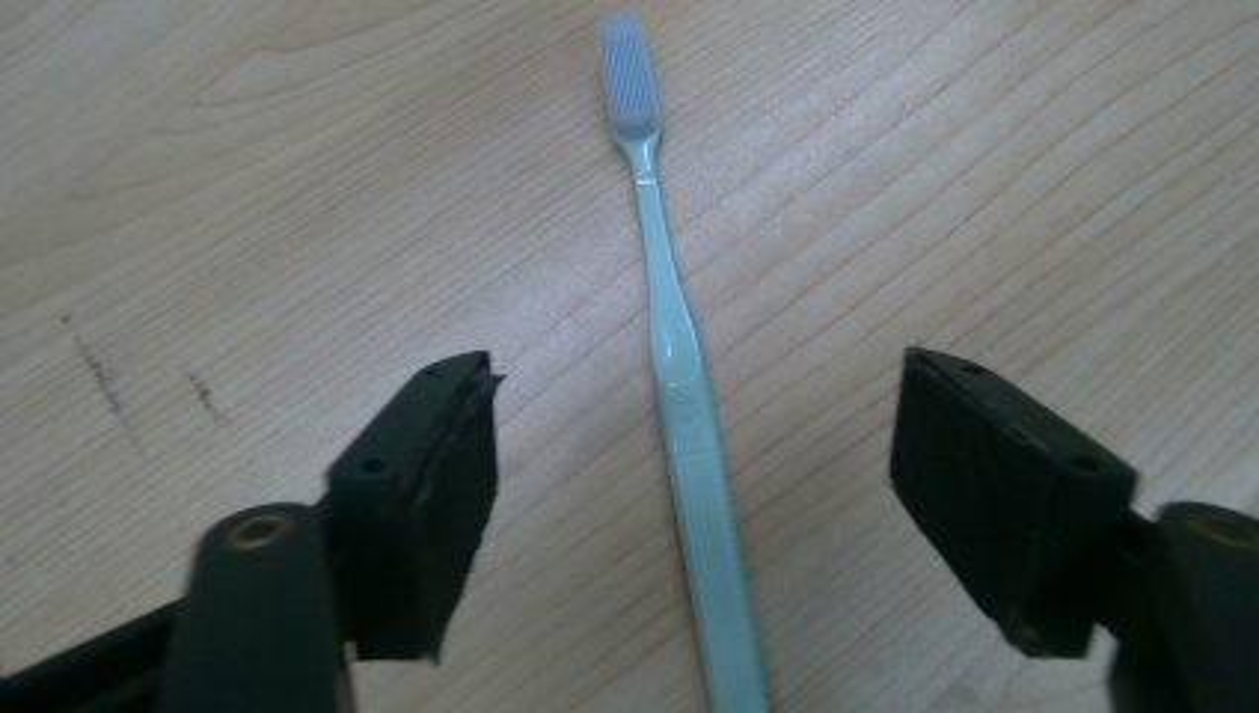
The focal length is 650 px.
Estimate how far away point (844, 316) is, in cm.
15.4
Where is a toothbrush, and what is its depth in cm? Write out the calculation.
Position in the image: (687, 414)
Edges: (655, 367), (702, 359)
Size in the image = √((702 - 655)² + (367 - 359)²) = 48 px
True size ≈ 1.1 cm
Depth = focal length · true size / size in the image = 650 · 1.1 / 48 = 14.9 cm
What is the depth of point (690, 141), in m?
0.159
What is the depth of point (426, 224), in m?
0.161
